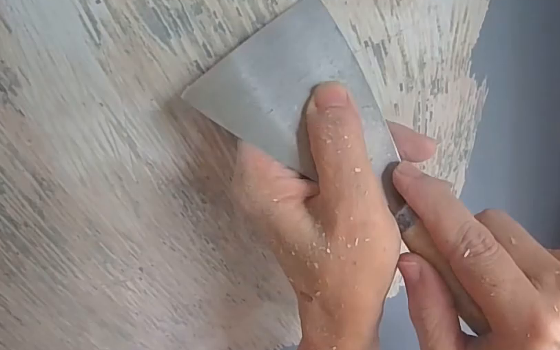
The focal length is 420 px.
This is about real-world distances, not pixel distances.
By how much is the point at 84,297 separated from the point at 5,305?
2.54 inches

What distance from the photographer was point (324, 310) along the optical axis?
0.172 meters

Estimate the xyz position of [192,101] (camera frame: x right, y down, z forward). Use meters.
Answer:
(-0.037, -0.030, 0.172)

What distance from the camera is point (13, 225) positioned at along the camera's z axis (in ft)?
0.693

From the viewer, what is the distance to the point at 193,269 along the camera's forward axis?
0.271m

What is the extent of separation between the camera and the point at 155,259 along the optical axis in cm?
25.7

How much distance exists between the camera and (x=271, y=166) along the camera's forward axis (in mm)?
164

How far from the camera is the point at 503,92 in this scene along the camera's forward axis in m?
0.244

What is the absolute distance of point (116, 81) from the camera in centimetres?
18.1

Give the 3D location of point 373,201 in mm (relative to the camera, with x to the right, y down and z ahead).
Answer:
(34, 10, 150)

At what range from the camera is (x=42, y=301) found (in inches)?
9.99

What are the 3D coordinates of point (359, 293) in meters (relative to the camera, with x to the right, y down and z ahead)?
(0.031, 0.047, 0.160)

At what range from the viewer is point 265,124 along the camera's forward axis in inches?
6.73
